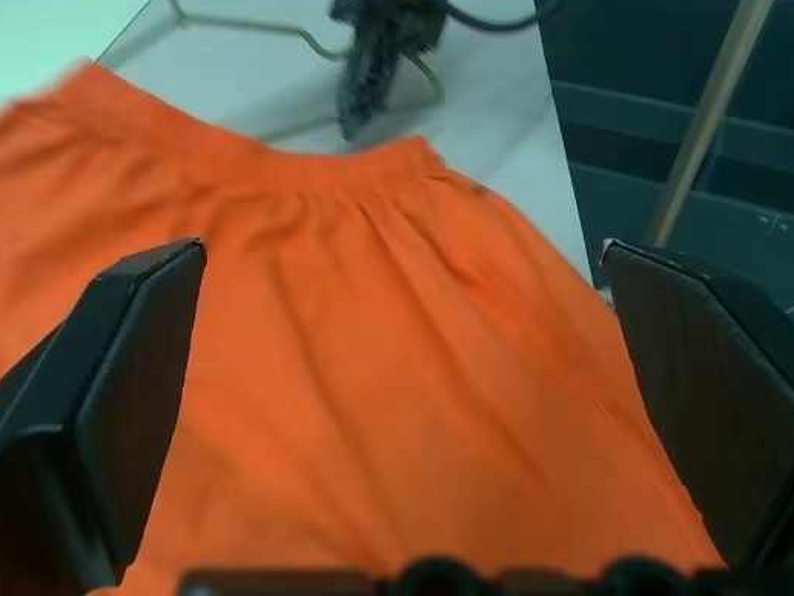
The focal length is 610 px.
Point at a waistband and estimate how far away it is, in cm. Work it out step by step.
Location: (92, 97)
Opposite edges: (46, 96), (413, 178)
Size in the image = √((413 - 46)² + (178 - 96)²) = 376 px
True size ≈ 22.8 cm
Depth = focal length · true size / size in the image = 610 · 22.8 / 376 = 37.0 cm
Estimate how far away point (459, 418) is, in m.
0.253
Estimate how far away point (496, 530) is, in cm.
22.2
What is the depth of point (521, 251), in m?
0.300
